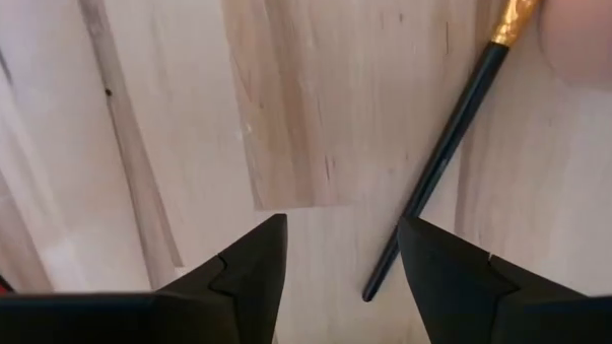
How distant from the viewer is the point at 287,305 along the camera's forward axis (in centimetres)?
16.9

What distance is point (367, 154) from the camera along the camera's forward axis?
0.138 metres

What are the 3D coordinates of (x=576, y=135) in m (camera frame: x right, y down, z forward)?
(0.113, -0.015, 0.132)

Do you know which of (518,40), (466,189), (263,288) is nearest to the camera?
(263,288)

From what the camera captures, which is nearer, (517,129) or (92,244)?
(517,129)

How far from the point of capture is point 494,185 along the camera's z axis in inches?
5.56

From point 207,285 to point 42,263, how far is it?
6.08 inches

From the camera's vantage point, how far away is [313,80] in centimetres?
12.8

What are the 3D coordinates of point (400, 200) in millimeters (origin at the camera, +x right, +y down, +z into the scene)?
(42, 13, 145)

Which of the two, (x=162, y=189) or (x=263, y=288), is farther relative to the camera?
(x=162, y=189)

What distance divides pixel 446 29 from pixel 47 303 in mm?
134

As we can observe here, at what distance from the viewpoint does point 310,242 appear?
0.509 feet

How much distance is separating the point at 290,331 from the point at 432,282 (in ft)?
0.389

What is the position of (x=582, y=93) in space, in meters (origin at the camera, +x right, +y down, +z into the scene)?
(0.110, -0.031, 0.126)

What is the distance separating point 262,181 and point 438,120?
0.078 meters

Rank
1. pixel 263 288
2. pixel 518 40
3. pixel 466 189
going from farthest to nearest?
pixel 466 189 > pixel 518 40 > pixel 263 288

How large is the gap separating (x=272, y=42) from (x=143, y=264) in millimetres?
123

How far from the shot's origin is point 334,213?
149 mm

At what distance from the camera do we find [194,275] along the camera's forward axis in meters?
0.067

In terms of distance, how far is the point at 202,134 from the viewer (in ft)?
0.453

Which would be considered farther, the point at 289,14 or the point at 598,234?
the point at 598,234

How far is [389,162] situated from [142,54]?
4.22 inches

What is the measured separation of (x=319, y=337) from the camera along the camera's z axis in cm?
17.6
